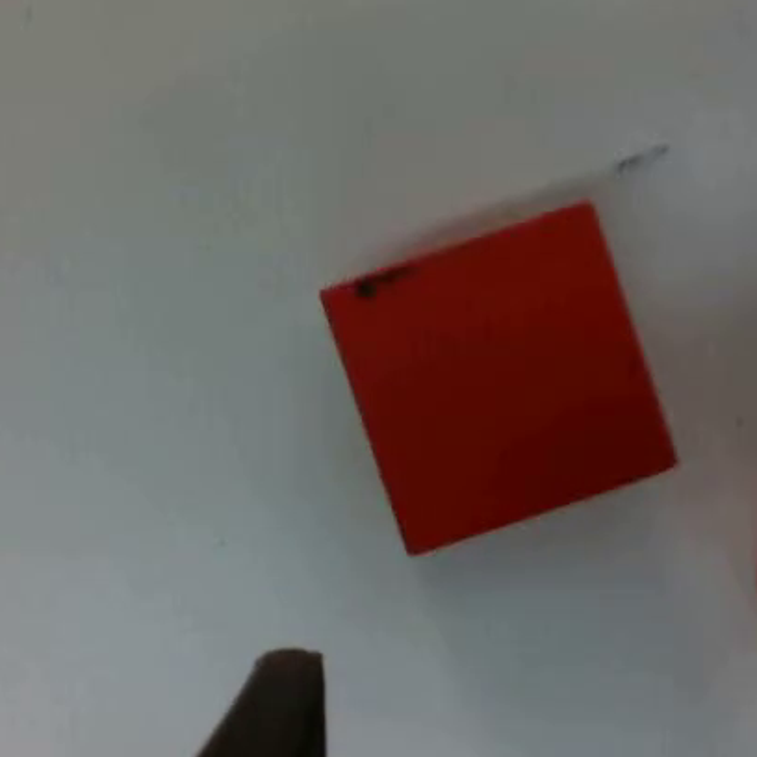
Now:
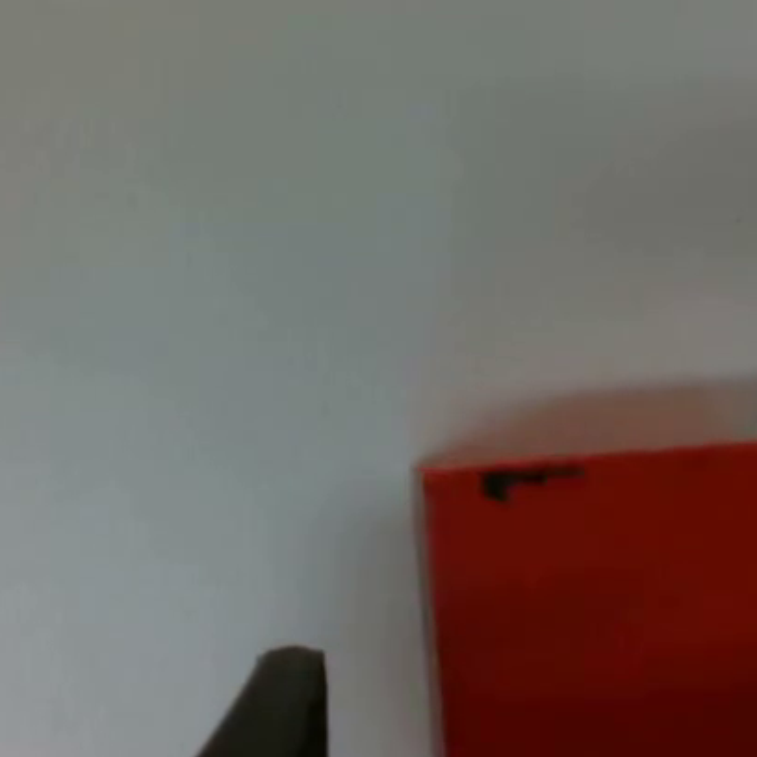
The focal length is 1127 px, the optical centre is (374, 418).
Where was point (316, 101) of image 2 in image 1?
[199, 71]
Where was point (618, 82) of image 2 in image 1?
[405, 6]
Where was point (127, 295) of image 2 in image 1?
[104, 240]
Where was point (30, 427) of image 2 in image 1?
[63, 347]
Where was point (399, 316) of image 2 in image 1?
[295, 208]
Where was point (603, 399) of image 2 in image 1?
[449, 231]
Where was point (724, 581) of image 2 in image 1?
[515, 313]
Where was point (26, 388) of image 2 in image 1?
[53, 321]
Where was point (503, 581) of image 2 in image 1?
[383, 347]
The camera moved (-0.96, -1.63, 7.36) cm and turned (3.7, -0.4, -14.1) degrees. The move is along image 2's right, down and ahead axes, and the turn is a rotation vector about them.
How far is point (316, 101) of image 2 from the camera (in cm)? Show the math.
Same point in image 1: (199, 71)
Lens distortion: small
With the camera's turn undone = (199, 71) rotated by (-3.7, 0.4, 14.1) degrees = (289, 118)
Disparity in x = 289 - 316 = -27 px
Pixels from centre = 289 - 374 = -85 px
Depth = (focal length * move right - pixels from centre * move ahead) / disparity = (1127 * (-0.96) - (-85) * 7.36) / (-27) = (-1081.92 - (-625.6)) / (-27) = -456.32 / (-27) = 16.9 cm
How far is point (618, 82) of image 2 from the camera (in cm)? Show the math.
Same point in image 1: (405, 6)
Lens distortion: small
With the camera's turn undone = (405, 6) rotated by (-3.7, 0.4, 14.1) degrees = (501, 106)
Disparity in x = 501 - 618 = -117 px
Pixels from centre = 501 - 374 = 127 px
Depth = (focal length * move right - pixels from centre * move ahead) / disparity = (1127 * (-0.96) - 127 * 7.36) / (-117) = (-1081.92 - 934.72) / (-117) = -2016.64 / (-117) = 17.2 cm
